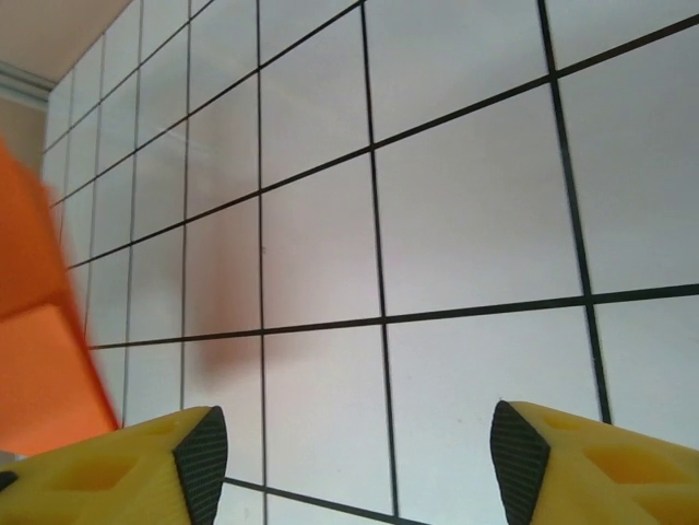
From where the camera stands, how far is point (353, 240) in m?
0.253

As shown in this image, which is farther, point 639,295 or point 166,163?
point 166,163

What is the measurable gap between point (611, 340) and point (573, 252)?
0.038 m

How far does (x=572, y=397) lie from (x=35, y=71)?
0.835 metres

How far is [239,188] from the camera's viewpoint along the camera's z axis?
0.328 meters

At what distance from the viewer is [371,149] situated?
0.252 metres

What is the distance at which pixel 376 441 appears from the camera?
228 millimetres

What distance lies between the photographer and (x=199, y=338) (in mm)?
340

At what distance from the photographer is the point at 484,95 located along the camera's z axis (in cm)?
21.1

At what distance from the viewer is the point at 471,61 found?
218mm

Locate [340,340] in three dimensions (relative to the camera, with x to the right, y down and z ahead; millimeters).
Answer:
(-5, 43, 251)

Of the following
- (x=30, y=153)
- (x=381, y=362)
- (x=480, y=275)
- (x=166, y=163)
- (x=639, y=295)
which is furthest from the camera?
(x=30, y=153)

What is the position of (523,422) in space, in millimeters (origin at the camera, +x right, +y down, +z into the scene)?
(32, 28, 78)

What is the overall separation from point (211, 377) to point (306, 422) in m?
0.102

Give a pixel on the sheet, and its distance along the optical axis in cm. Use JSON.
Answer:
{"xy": [33, 329], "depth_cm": 18.8}

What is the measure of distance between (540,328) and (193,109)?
1.123 feet

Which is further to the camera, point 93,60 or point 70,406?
point 93,60

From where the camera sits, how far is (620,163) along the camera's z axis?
0.561 feet
